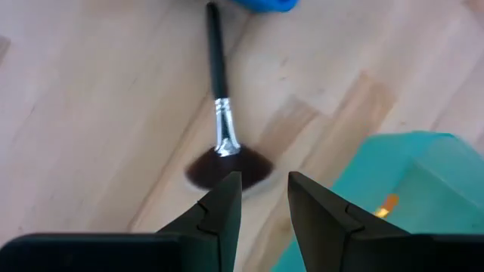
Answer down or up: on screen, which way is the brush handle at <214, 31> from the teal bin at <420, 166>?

up

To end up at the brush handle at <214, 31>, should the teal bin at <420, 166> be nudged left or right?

left

